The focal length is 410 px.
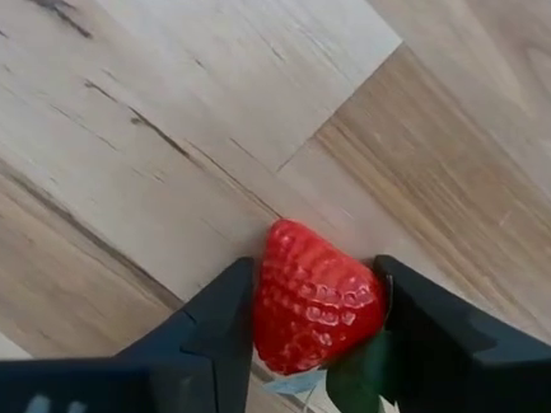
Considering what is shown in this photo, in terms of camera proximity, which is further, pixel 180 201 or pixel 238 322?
pixel 180 201

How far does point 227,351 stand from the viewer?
0.07 metres

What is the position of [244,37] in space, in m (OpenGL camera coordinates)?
(-0.007, 0.040, -0.098)

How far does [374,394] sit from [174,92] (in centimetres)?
8.2

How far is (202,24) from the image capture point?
0.321 feet

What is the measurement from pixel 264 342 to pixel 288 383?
12 mm

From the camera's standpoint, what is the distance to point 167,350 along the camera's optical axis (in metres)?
0.06

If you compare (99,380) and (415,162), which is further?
(415,162)

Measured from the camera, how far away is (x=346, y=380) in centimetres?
8.6

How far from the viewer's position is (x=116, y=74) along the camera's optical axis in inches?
3.99

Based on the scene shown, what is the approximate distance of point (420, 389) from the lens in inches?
2.95

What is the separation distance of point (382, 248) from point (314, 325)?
34mm

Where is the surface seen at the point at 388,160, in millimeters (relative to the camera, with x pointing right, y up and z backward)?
(28, 11, -103)

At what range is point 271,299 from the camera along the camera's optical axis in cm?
9.0

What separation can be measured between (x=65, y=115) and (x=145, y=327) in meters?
0.06

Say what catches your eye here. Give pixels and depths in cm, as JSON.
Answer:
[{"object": "red strawberry", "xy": [317, 296], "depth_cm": 8.6}]

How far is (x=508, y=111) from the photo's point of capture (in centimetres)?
9.9

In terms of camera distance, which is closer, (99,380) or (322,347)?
(99,380)
